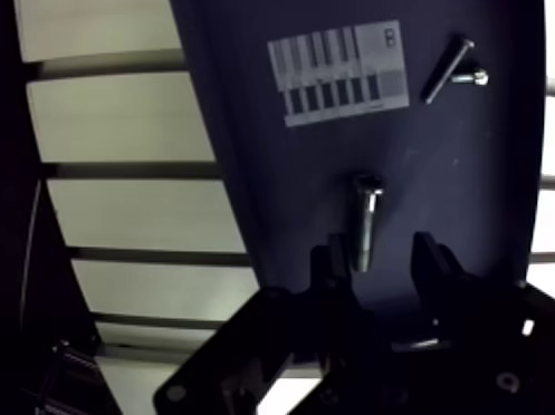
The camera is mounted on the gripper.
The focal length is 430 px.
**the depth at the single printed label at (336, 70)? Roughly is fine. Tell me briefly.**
The depth of the single printed label at (336, 70) is 0.16 metres.

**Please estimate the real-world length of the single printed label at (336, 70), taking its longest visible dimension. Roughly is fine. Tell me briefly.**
The longest visible dimension of the single printed label at (336, 70) is 0.05 metres.

